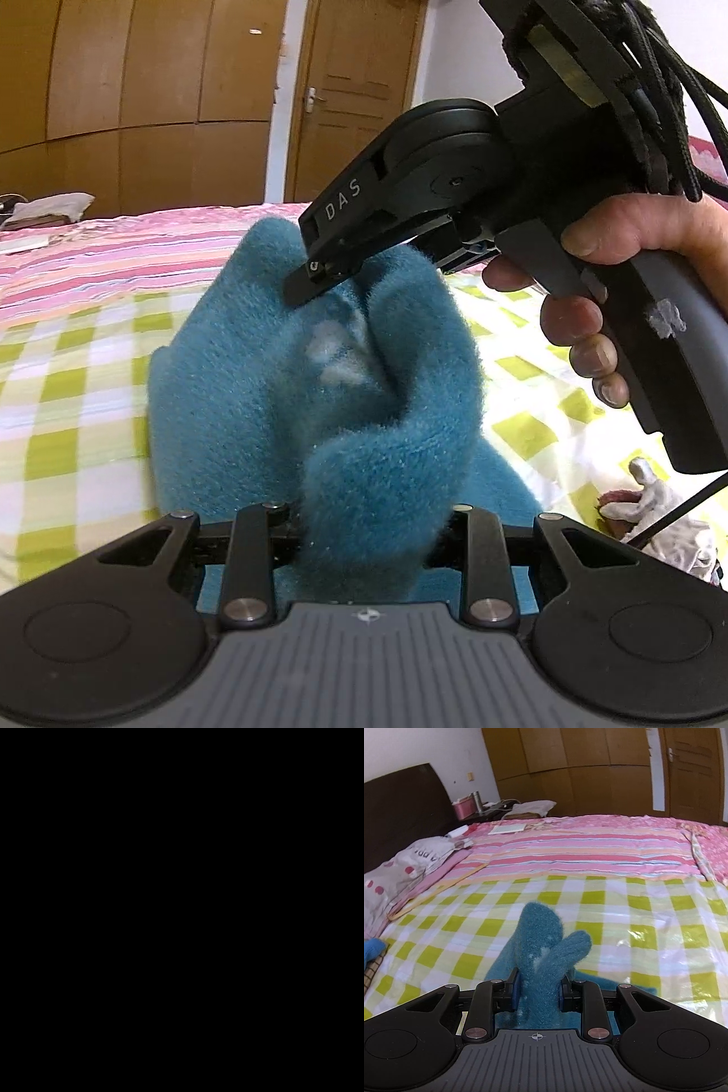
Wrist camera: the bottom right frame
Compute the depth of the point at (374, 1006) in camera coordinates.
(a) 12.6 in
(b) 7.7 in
a

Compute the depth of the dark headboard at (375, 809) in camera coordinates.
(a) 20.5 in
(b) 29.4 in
b

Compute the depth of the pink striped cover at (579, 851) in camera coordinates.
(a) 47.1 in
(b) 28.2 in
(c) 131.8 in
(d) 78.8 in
b

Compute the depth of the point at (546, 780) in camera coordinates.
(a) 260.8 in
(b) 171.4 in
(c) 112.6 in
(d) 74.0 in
d

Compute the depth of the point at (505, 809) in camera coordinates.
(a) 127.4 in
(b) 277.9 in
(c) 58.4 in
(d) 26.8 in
c

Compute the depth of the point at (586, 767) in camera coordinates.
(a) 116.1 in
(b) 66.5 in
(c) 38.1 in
b

